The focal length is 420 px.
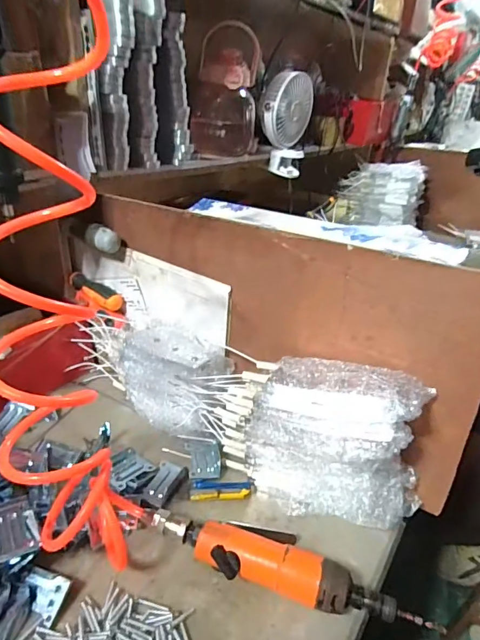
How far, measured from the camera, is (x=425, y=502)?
1.526 ft

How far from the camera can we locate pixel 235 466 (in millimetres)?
505

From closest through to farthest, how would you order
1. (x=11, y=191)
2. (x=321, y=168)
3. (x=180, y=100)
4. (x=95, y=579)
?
(x=95, y=579) < (x=11, y=191) < (x=180, y=100) < (x=321, y=168)

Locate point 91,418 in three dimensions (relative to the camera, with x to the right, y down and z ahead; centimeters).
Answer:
(-20.8, 13.8, 59.4)

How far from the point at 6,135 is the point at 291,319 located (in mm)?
317

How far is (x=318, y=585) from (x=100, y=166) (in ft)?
1.847

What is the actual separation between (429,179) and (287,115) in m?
0.786

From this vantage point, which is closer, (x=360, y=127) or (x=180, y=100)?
(x=180, y=100)

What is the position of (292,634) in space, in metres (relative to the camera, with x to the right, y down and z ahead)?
(0.044, 0.264, 0.355)

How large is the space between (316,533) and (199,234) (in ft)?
1.162

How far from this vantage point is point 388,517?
0.414 m

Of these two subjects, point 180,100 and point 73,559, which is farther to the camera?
point 180,100

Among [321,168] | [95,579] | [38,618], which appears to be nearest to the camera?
[38,618]

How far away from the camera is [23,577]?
1.246ft

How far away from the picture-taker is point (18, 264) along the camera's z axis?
2.415 feet

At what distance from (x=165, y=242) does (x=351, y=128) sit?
953mm

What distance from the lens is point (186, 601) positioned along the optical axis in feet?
1.233

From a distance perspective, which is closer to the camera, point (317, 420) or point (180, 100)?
point (317, 420)

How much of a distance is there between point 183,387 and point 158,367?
40mm

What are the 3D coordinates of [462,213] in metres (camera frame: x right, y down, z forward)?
(0.762, -0.365, 1.447)

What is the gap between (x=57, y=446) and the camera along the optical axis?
20.22 inches

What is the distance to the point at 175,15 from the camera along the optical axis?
0.619 m

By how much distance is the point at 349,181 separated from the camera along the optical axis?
4.484ft
